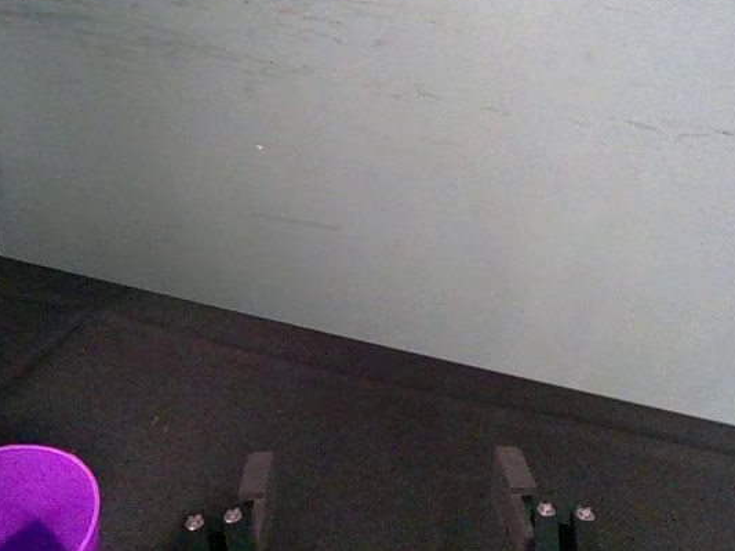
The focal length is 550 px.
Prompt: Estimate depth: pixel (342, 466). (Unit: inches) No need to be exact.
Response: Roughly 12in.

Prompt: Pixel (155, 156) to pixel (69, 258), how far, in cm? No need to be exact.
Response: Roughly 24cm.

